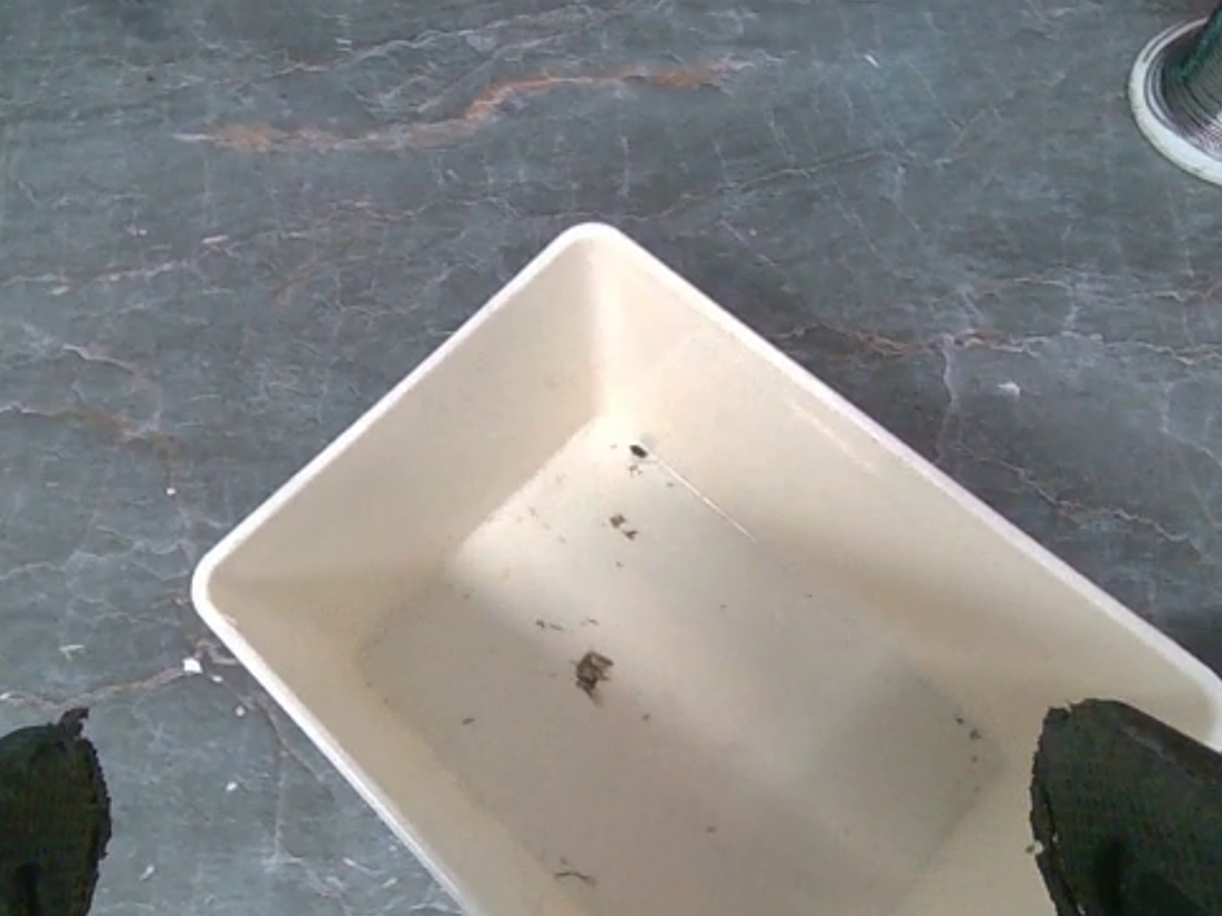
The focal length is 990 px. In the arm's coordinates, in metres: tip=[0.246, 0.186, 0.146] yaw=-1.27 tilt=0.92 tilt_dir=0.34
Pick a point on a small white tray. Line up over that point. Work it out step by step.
Small white tray: pixel (767, 838)
Spot straight below the gripper: (578, 841)
Gap right in the picture ~ 0.042 m
Gap up in the picture ~ 0.001 m
Picture right, in the arm's axes = (cos(yaw), sin(yaw)) = (cos(-1.27), sin(-1.27)) = (0.296, -0.955)
Picture up, in the arm's axes = (-sin(yaw), cos(yaw)) = (0.955, 0.296)
Move = gap right * picture right + gap up * picture up = 0.042 * (0.296, -0.955) + 0.001 * (0.955, 0.296) = (0.013, -0.040) m
Target = tip + move = (0.246, 0.186) + (0.013, -0.040) = (0.259, 0.146) m
Length of the move = sqrt(0.013**2 + (-0.040)**2) = 0.042 m
Lined up to begin with (within 0.02 m)? 0.042 >= 0.02, so no
